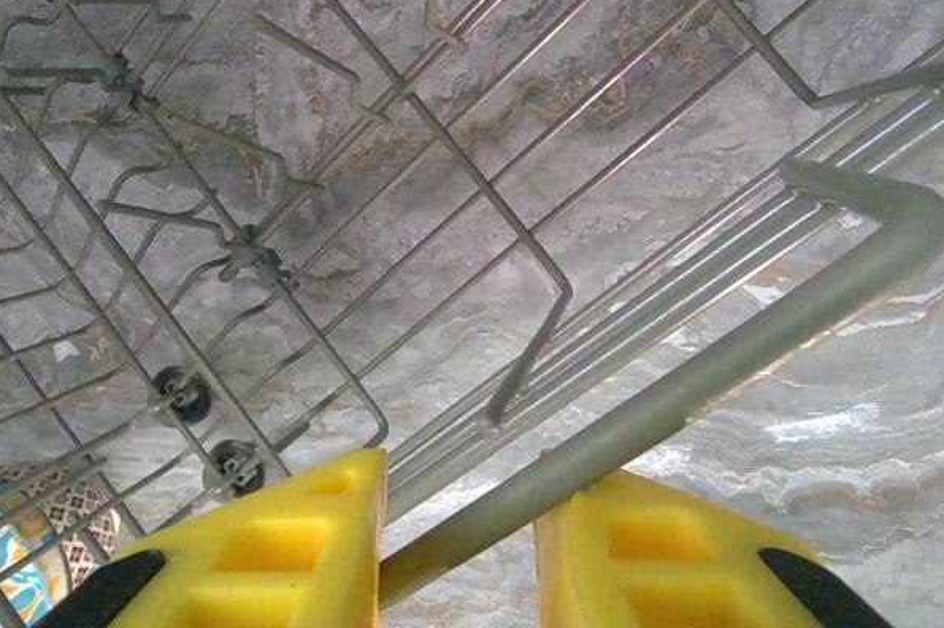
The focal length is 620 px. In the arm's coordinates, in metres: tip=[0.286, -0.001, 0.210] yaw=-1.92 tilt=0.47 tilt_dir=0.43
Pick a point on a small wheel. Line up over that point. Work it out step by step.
Small wheel: pixel (192, 398)
Spot straight below the gripper: (461, 482)
Gap right in the image: about -0.239 m
Gap up in the image: about -0.082 m (measured in the arm's xy plane; from this camera angle, the point appears above the landing spot)
Image right, in the arm's axes = (cos(yaw), sin(yaw)) = (cos(-1.92), sin(-1.92)) = (-0.342, -0.940)
Image up, in the arm's axes = (-sin(yaw), cos(yaw)) = (0.940, -0.342)
Move = gap right * image right + gap up * image up = -0.239 * (-0.342, -0.940) + (-0.082) * (0.940, -0.342) = (0.005, 0.253) m
Target = tip + move = (0.286, -0.001) + (0.005, 0.253) = (0.291, 0.252) m
Length of the move = sqrt(0.005^2 + 0.253^2) = 0.253 m
Already lined up (within 0.02 m)? 0.253 >= 0.02, so no
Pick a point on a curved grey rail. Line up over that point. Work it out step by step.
Curved grey rail: pixel (916, 216)
Spot straight below the gripper: (461, 482)
Gap right in the image: about 0.056 m
Gap up in the image: about 0.040 m
Image right, in the arm's axes = (cos(yaw), sin(yaw)) = (cos(-1.92), sin(-1.92)) = (-0.342, -0.940)
Image up, in the arm's axes = (-sin(yaw), cos(yaw)) = (0.940, -0.342)
Move = gap right * image right + gap up * image up = 0.056 * (-0.342, -0.940) + 0.040 * (0.940, -0.342) = (0.018, -0.066) m
Target = tip + move = (0.286, -0.001) + (0.018, -0.066) = (0.304, -0.067) m
Length of the move = sqrt(0.018^2 + (-0.066)^2) = 0.068 m
Already lined up (within 0.02 m)? 0.068 >= 0.02, so no
